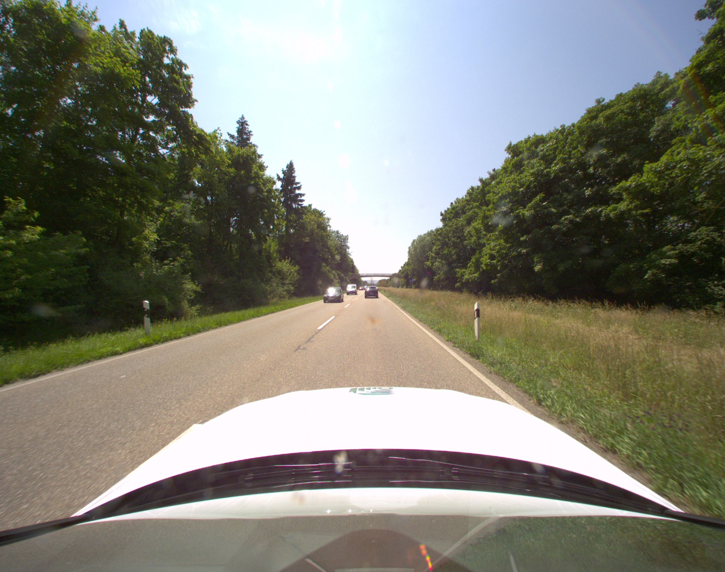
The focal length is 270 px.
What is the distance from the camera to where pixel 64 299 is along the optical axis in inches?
385

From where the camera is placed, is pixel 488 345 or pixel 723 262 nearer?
pixel 488 345

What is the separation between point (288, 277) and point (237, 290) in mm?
13317

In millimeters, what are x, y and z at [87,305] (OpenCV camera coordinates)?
(-11141, 835, 10791)

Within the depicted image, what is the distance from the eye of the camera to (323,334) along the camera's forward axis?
28.5 ft

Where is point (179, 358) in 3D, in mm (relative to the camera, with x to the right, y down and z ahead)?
(-4111, 1604, 5947)

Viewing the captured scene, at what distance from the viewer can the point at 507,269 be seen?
2239cm

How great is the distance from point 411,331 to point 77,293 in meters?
12.6

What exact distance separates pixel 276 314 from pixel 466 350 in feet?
39.5

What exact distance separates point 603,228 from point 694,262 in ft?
16.2

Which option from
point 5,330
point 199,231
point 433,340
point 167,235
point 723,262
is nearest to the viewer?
point 433,340

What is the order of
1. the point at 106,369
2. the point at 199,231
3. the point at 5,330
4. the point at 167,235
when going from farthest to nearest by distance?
1. the point at 199,231
2. the point at 167,235
3. the point at 5,330
4. the point at 106,369

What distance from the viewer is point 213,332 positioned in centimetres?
946

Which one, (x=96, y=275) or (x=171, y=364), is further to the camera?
(x=96, y=275)

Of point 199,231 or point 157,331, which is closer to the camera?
point 157,331

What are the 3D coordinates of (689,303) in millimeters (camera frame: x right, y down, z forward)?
(15940, 944, 13426)

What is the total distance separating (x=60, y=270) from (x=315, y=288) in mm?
38891

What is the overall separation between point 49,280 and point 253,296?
15.6m

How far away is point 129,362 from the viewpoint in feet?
18.3

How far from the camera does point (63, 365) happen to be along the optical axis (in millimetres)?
5251

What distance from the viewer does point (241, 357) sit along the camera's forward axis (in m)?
5.91

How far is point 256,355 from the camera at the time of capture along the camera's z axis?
6066mm

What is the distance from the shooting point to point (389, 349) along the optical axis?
21.3 feet
